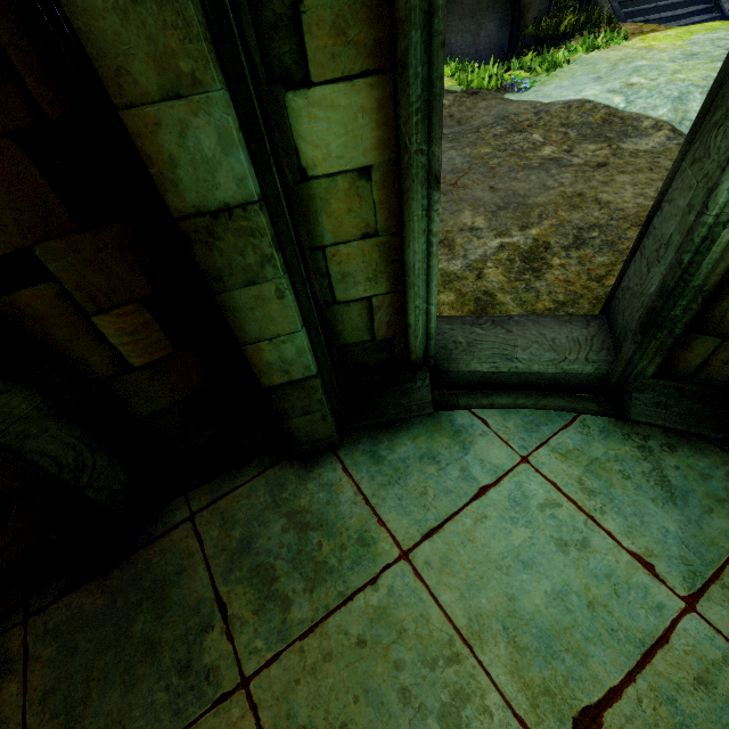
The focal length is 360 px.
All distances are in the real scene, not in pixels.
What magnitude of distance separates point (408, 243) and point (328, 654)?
2389mm

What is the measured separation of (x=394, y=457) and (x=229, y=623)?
1.50 metres

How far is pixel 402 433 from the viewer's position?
9.77ft

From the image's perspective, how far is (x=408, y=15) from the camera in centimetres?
144

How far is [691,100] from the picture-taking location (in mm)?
6250

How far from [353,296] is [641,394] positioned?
2283mm

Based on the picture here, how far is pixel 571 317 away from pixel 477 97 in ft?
24.4

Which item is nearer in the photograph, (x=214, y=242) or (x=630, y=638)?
(x=214, y=242)

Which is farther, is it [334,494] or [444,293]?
[444,293]

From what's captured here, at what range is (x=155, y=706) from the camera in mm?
2008

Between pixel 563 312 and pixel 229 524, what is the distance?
3646 mm

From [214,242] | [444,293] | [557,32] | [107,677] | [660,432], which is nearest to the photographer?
[214,242]

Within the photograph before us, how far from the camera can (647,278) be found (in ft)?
8.27

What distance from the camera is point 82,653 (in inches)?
87.4

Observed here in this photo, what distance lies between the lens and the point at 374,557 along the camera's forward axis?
2.38 meters

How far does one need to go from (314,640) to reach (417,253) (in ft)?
7.74

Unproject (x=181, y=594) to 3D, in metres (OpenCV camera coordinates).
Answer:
(-1.19, 1.49, 2.37)

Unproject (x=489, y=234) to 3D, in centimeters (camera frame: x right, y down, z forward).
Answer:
(166, -174, 486)

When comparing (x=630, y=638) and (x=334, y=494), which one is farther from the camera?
(x=334, y=494)

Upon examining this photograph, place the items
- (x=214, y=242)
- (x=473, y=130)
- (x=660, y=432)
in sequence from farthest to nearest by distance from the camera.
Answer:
(x=473, y=130)
(x=660, y=432)
(x=214, y=242)

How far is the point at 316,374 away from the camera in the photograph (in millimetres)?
2273

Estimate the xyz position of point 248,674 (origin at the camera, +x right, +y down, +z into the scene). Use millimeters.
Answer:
(-651, 1748, 2053)

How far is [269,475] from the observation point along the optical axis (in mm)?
2865
